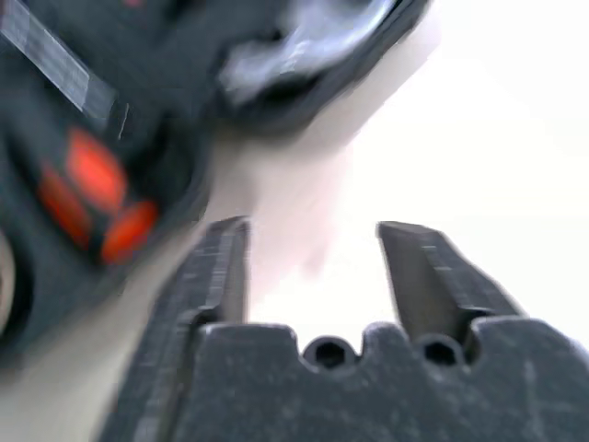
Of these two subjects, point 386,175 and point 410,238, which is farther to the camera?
point 386,175

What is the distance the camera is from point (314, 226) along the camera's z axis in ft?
0.501

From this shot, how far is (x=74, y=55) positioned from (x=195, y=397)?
0.516 feet

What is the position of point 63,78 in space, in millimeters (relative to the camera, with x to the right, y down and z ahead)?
(-93, -57, 149)

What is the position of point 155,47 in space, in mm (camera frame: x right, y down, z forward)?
(-56, -71, 153)

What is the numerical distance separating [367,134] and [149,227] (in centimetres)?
10.1

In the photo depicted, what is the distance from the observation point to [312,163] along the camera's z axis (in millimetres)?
163

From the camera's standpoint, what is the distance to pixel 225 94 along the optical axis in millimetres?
156

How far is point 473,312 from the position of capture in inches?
2.53

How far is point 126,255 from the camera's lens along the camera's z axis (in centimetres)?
13.4

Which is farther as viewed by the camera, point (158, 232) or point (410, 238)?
point (158, 232)

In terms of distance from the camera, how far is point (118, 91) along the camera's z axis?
14.8cm

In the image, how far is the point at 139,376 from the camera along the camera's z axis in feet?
0.193

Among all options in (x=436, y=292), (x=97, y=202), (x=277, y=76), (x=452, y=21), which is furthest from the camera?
(x=452, y=21)

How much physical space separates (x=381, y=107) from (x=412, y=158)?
29 mm

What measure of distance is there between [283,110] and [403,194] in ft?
0.208

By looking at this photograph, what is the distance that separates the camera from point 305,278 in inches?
5.73

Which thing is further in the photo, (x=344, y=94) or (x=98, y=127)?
(x=344, y=94)

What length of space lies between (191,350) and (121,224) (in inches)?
3.43

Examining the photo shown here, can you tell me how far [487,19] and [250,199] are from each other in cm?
14.8

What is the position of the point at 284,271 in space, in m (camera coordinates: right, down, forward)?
(-0.002, 0.021, 0.147)

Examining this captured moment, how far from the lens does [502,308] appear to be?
0.210 feet

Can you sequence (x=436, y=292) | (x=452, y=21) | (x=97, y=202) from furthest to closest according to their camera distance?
1. (x=452, y=21)
2. (x=97, y=202)
3. (x=436, y=292)
